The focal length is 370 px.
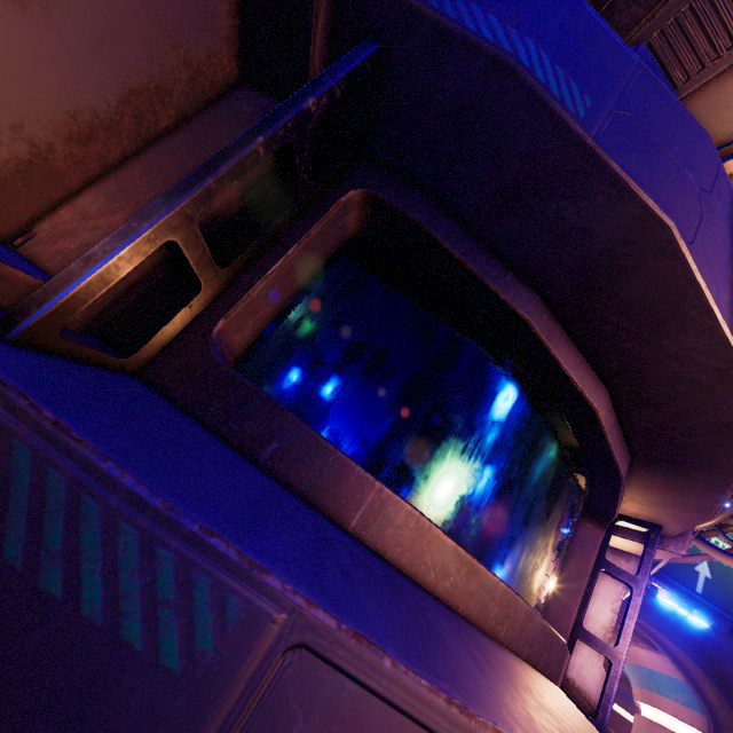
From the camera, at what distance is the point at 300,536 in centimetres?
95

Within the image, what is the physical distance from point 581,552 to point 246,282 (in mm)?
3211

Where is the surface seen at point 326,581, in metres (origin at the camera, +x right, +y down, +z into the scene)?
(-0.09, 0.49, 0.84)

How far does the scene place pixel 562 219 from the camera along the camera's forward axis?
1.53 m

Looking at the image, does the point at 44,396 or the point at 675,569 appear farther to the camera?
the point at 675,569

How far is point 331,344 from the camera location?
66.2 inches

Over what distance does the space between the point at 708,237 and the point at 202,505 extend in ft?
6.87

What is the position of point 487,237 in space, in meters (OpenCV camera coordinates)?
(0.57, -0.61, 1.72)

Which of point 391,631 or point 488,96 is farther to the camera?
point 488,96

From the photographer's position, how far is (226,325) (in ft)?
4.52

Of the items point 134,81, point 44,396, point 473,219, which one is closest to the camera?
point 44,396

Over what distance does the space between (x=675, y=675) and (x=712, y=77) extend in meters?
35.4

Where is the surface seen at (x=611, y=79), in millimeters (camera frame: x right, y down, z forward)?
(968, -1136, 1451)

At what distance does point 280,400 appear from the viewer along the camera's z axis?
1.56m

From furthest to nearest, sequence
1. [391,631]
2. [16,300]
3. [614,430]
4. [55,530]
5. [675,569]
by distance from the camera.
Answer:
[675,569] → [614,430] → [16,300] → [391,631] → [55,530]

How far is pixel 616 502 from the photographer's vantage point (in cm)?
263

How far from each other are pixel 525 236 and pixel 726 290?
886 millimetres

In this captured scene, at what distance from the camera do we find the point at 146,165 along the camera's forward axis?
144 centimetres

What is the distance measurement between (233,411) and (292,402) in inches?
13.8

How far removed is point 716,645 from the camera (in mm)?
19203

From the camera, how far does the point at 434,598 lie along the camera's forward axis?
52.7 inches

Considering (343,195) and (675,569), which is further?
(675,569)

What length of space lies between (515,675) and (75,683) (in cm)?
135
